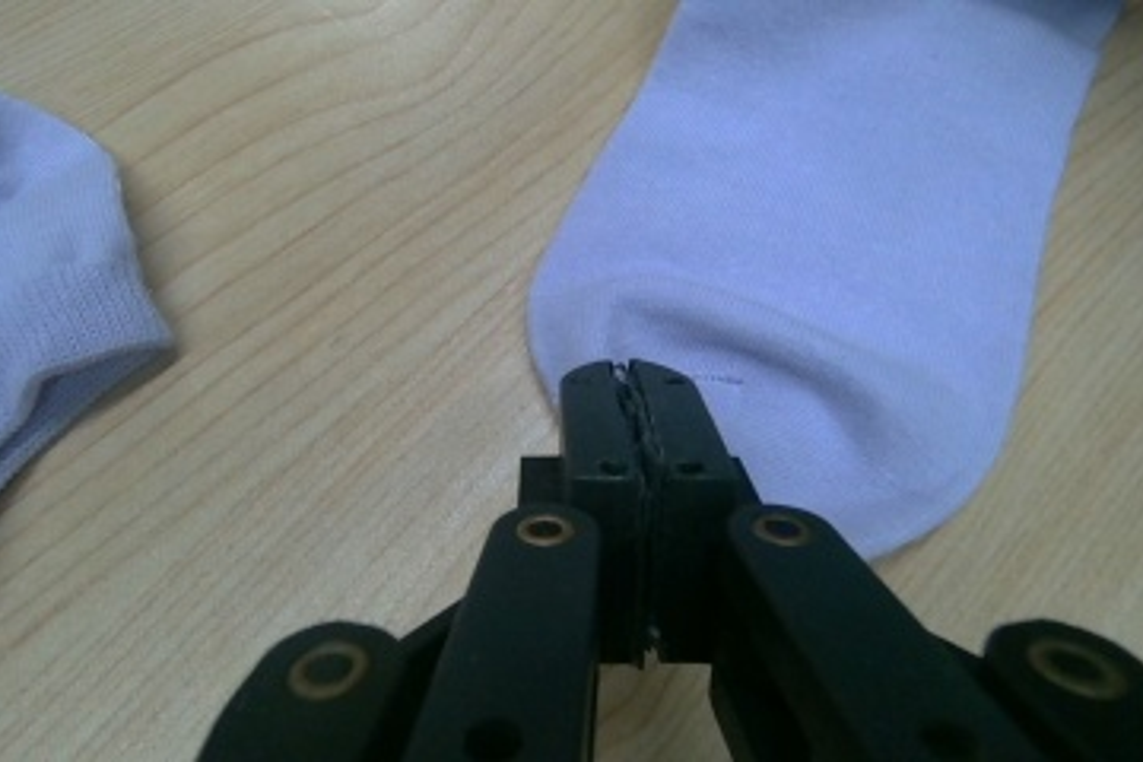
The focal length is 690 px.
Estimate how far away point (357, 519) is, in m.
0.112
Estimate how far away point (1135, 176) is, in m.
0.137
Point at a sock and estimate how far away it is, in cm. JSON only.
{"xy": [795, 252], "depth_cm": 11.5}
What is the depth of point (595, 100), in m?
0.145
